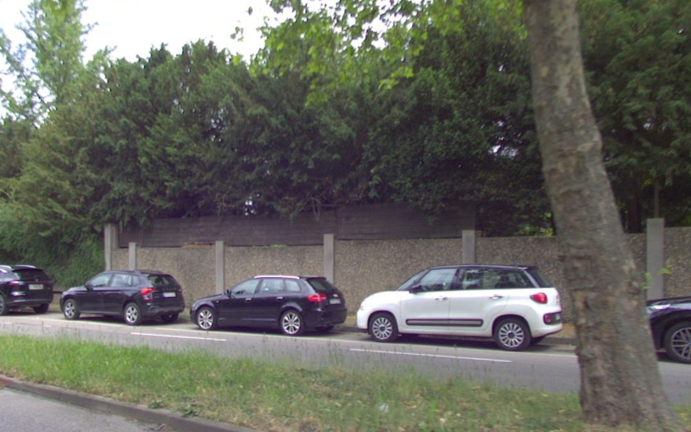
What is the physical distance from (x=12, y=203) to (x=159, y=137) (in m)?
7.77

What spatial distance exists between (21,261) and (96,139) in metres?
6.53

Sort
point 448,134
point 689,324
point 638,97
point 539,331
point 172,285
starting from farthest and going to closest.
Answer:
point 172,285 → point 448,134 → point 638,97 → point 539,331 → point 689,324

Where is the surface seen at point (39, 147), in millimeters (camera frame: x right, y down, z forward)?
(-11295, -2500, 22302)

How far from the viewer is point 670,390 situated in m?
8.38

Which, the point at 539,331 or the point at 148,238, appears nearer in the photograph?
the point at 539,331

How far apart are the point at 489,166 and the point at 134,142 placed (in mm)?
12056

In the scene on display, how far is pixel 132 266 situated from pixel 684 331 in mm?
16831

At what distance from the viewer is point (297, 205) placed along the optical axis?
18702mm

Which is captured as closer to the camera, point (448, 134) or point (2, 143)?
point (448, 134)

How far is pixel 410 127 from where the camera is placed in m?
17.4

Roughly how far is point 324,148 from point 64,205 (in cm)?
1117

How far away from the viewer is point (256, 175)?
1866 centimetres

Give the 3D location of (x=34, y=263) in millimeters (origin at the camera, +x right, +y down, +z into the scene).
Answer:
(-12491, 1818, 24038)

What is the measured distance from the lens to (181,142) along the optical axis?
68.4 feet

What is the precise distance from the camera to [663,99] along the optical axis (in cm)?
1450

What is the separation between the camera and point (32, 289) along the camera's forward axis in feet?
65.5

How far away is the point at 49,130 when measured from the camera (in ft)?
72.5

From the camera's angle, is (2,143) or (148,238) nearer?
(148,238)

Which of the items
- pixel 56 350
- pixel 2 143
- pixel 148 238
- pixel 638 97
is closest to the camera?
pixel 56 350

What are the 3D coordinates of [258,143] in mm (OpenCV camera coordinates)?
(-2543, -2061, 18484)

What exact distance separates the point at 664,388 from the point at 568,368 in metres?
1.76

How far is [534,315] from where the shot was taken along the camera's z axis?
40.5 ft
